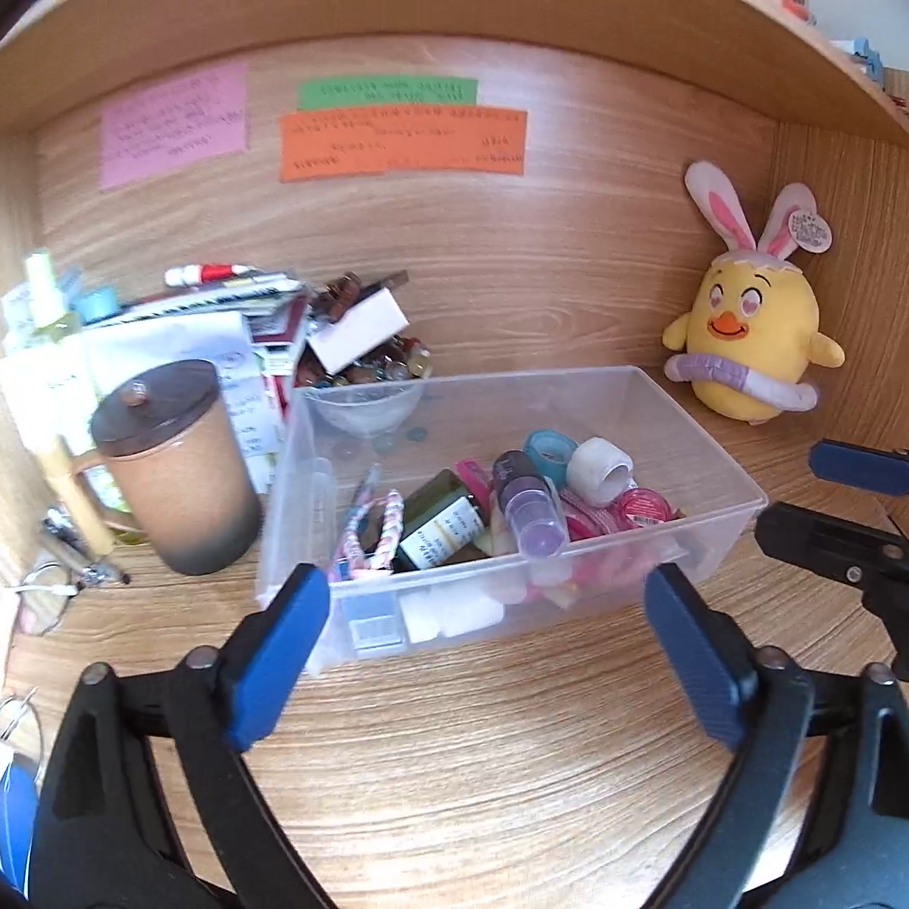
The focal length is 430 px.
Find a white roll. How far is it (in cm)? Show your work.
Position in the image: (598, 471)
Edge pixels: (579, 494), (619, 449)
Span in pixels = sqrt((619 - 579)^2 + (494 - 449)^2) = 60 px
Actual span: about 3.6 cm
Depth = focal length * actual span / span in pixels = 430 * 3.6 / 60 = 25.8 cm
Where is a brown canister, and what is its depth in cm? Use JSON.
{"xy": [163, 433], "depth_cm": 16.7}
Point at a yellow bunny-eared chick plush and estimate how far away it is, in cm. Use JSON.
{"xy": [750, 335], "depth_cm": 33.5}
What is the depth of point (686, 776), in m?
0.147
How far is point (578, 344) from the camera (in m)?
0.444
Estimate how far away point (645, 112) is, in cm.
29.7
